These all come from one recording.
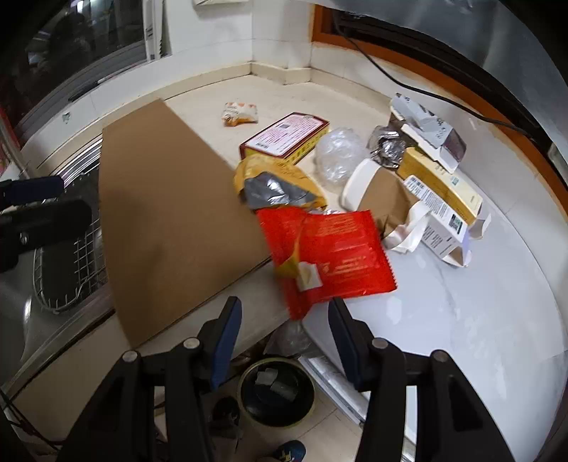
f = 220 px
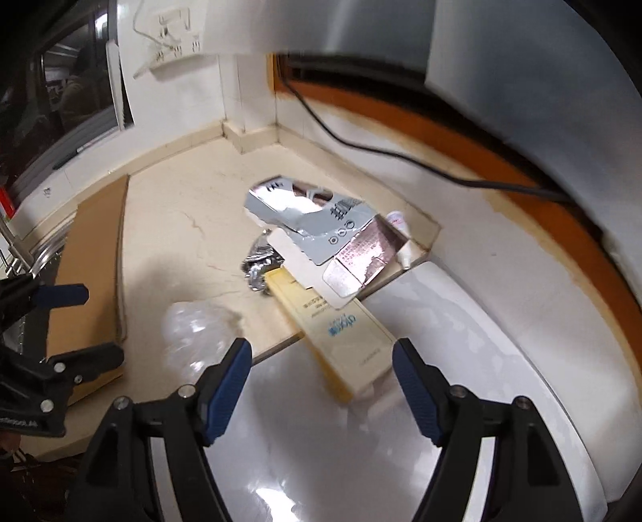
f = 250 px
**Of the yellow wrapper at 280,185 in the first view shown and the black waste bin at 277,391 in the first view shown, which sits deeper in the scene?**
The black waste bin.

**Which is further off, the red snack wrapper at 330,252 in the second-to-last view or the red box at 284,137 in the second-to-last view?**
The red box.

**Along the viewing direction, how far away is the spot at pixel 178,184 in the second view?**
Approximately 14.7 inches.

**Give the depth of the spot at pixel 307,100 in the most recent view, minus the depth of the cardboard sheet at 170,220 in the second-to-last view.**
5.3 inches.

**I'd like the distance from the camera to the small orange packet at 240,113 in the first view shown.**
Approximately 10.7 inches.

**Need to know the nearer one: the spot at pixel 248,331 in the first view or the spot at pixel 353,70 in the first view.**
The spot at pixel 248,331 in the first view.

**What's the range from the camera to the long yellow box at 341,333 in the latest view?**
Approximately 6.7 inches.

